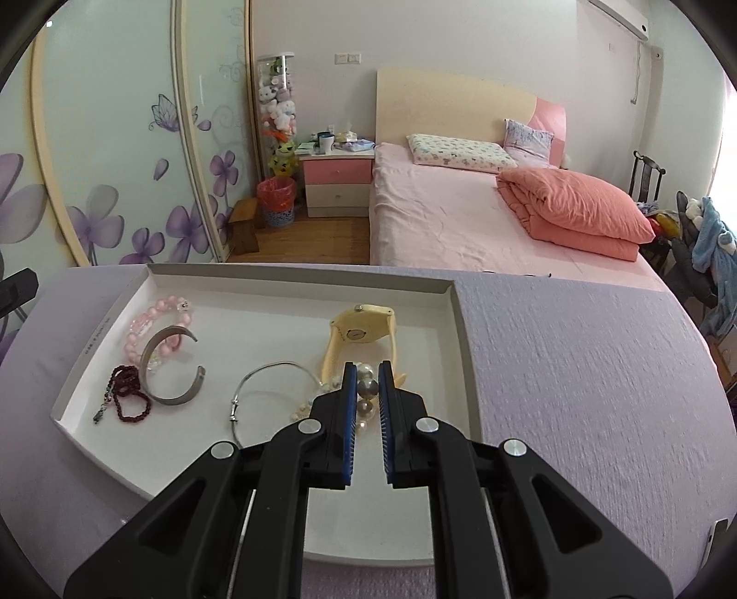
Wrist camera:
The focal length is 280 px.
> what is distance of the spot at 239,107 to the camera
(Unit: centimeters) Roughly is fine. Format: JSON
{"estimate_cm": 142}
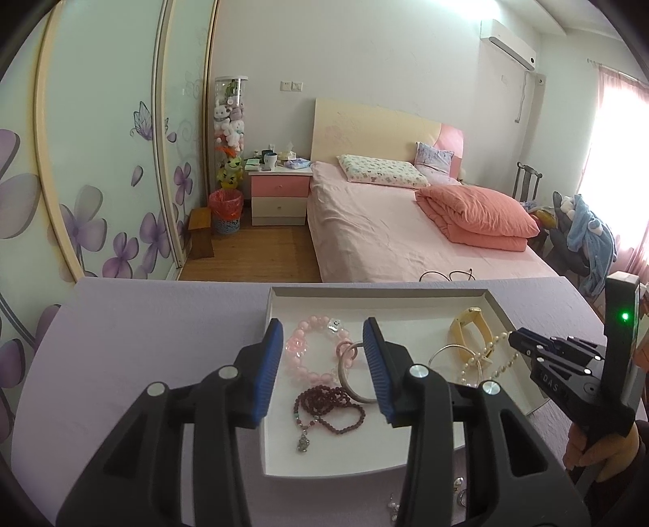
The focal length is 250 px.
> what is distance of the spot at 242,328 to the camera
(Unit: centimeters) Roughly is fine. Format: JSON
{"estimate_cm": 27}
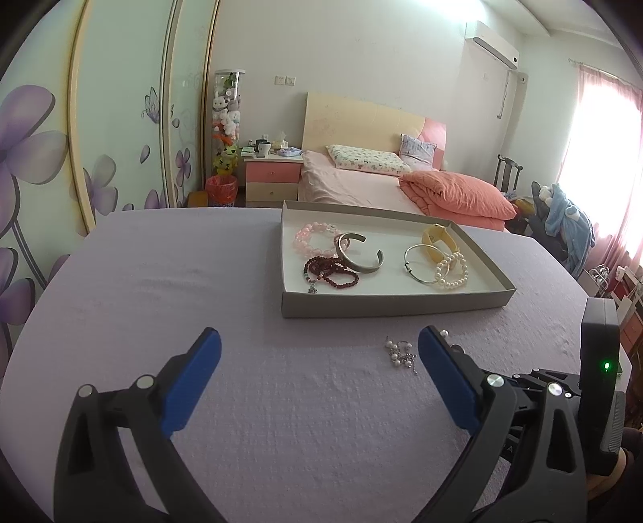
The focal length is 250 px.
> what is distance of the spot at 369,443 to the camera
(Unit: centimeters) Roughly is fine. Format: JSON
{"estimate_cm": 15}
